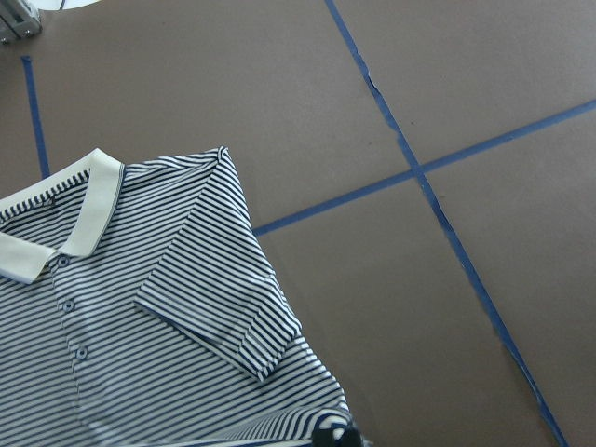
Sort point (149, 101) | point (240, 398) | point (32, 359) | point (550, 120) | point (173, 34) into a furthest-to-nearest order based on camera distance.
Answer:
point (173, 34) > point (149, 101) > point (550, 120) > point (32, 359) > point (240, 398)

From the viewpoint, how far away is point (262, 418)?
1.272 ft

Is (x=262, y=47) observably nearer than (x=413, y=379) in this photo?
No

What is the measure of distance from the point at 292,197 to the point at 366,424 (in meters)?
0.236

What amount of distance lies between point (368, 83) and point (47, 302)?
17.00 inches

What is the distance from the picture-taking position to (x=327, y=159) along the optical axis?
0.487 m

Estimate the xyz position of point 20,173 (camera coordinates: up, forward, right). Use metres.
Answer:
(0.057, 0.507, -0.328)

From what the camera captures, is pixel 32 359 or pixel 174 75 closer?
pixel 32 359

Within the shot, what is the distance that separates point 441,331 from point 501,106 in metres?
0.271

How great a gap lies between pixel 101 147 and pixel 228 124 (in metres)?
0.154

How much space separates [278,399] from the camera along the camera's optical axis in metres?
0.392

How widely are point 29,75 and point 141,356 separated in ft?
1.312

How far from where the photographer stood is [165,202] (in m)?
0.476

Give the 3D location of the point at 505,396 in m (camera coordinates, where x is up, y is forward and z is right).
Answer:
(-0.158, 0.390, 0.187)

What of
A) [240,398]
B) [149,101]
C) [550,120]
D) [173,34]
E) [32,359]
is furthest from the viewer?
[173,34]

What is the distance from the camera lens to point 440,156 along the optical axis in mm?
479

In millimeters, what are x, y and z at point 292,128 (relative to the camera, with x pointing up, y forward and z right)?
(109, 505, -7)

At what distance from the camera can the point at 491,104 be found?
19.61 inches

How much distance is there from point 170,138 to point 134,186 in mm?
73

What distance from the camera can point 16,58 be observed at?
56.7cm

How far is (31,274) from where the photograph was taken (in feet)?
1.498

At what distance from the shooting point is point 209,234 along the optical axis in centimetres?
45.0

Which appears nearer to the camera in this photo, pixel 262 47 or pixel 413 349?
pixel 413 349
